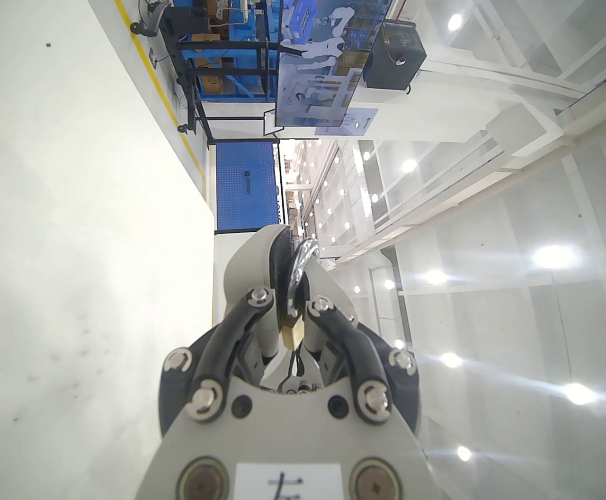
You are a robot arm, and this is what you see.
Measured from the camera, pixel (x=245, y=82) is 8.0 ft away.
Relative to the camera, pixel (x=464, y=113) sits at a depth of 9.9 ft.
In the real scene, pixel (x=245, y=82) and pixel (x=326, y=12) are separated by 3.7 ft, point to point.
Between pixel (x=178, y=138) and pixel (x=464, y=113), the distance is 12.2 ft.
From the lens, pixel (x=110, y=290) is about 0.7 ft away.
